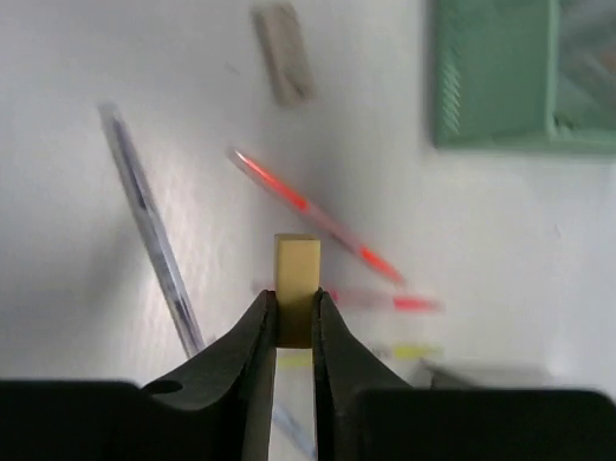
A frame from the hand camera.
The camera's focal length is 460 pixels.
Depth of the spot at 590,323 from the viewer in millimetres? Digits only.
463
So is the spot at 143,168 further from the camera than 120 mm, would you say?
yes
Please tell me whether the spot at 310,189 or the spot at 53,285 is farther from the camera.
spot at 310,189
